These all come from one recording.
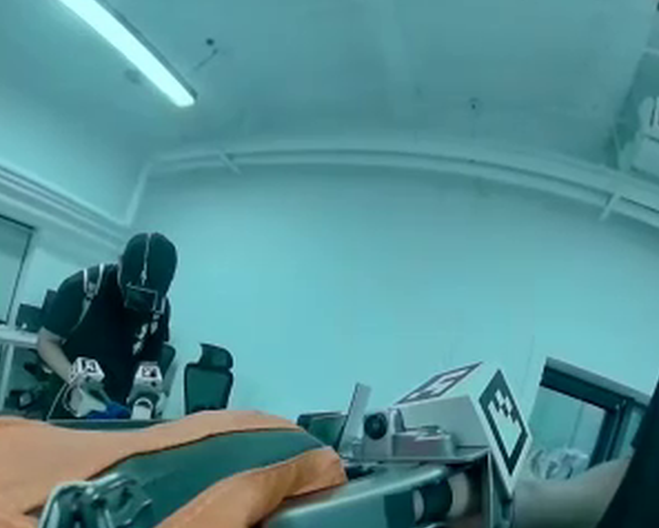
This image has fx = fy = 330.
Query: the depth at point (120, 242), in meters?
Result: around 3.27 m
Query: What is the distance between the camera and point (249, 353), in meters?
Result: around 2.43 m
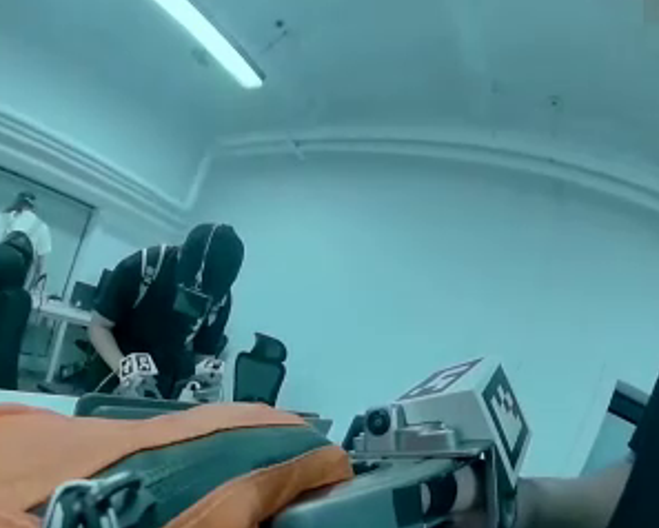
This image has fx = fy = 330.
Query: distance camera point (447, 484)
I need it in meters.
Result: around 0.15 m
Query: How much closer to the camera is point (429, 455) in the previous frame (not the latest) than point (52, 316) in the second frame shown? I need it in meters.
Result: 1.90 m
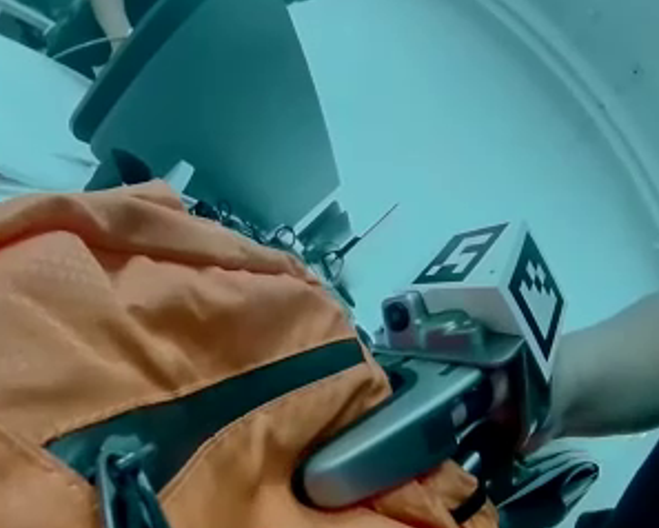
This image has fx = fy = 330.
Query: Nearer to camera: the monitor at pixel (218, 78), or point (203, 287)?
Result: point (203, 287)
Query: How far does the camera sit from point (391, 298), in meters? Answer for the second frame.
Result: around 2.40 m
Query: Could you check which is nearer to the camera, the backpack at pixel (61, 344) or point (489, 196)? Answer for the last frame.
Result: the backpack at pixel (61, 344)
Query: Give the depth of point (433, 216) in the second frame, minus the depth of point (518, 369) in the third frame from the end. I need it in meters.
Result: 0.45 m
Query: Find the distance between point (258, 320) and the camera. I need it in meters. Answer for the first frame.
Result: around 2.52 m
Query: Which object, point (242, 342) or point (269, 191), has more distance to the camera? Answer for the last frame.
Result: point (269, 191)
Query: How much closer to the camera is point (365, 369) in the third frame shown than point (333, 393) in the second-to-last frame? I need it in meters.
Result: 2.09 m
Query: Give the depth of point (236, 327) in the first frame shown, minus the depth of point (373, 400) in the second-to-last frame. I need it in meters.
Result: 0.39 m
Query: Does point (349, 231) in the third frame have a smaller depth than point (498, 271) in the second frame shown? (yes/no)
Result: yes
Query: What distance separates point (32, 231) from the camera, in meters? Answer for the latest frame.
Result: around 0.09 m
